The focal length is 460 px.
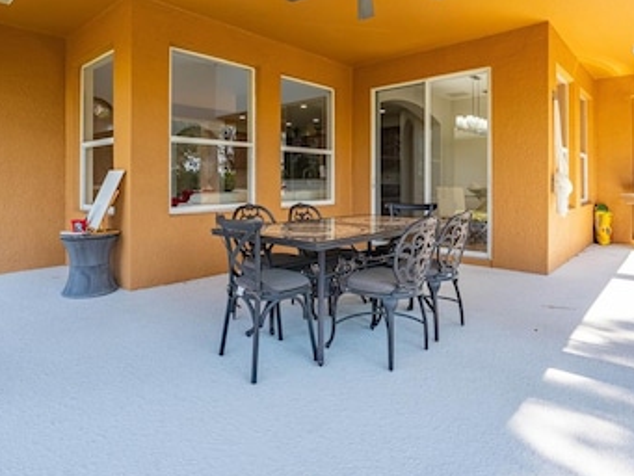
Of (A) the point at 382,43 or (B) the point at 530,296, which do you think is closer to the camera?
(B) the point at 530,296

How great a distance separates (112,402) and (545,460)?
6.03ft

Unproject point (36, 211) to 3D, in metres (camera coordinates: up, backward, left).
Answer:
(0.34, -5.13, 3.16)

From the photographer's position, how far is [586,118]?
6951mm

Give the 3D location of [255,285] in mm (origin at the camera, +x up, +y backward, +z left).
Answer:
(-241, -2595, 343)

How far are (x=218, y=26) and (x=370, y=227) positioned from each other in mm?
3016

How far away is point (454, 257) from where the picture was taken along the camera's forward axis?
328 cm

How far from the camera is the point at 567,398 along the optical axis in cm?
225

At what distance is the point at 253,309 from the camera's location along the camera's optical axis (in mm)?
2551

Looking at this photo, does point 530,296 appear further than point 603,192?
No

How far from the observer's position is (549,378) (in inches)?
97.2

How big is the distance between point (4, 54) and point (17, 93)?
16.7 inches

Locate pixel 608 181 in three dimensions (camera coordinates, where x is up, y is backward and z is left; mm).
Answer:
(978, -7385, -4746)

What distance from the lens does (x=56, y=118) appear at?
17.0 ft

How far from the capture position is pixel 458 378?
248 centimetres

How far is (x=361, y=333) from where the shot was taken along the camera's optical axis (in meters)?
3.21

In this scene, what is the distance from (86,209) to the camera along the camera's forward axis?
504 cm

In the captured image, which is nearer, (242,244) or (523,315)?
(242,244)

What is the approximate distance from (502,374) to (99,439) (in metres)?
1.94

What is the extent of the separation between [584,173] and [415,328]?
5329mm

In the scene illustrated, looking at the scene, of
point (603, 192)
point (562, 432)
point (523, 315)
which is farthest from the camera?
point (603, 192)

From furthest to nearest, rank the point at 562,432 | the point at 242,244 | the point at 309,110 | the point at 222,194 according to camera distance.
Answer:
the point at 309,110 > the point at 222,194 > the point at 242,244 > the point at 562,432

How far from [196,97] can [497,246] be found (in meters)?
3.78
